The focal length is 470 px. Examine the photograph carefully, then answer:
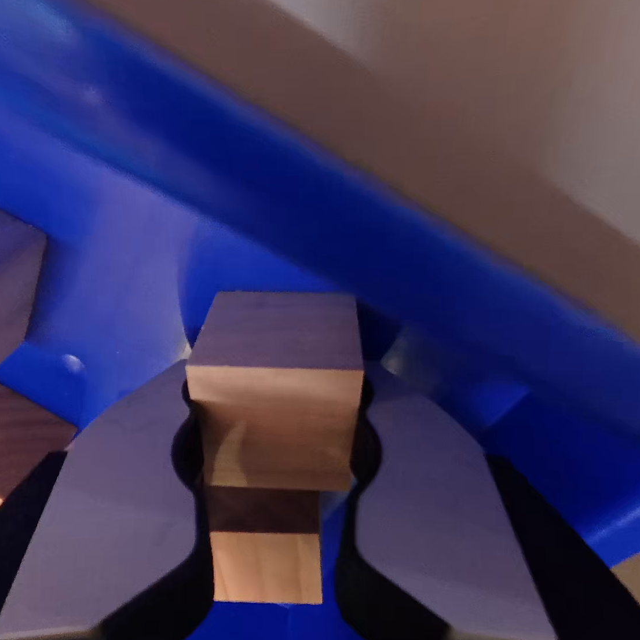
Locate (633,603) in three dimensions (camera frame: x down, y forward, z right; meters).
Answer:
(0.040, 0.063, 0.043)

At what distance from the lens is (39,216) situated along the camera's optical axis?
0.12 meters

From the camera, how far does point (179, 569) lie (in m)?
0.06

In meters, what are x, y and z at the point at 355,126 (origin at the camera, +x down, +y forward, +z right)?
(-0.042, 0.119, 0.007)

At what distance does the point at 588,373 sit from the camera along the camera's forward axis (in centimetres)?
6.3

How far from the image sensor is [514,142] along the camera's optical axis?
0.397ft

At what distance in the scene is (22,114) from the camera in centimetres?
11.4

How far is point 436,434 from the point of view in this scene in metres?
0.10

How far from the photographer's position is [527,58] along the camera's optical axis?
11.4cm

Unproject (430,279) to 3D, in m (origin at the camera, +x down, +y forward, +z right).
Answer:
(-0.004, 0.058, 0.012)

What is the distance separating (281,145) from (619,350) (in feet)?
0.16

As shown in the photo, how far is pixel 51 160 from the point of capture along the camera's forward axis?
119mm

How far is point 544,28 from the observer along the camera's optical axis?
112 millimetres
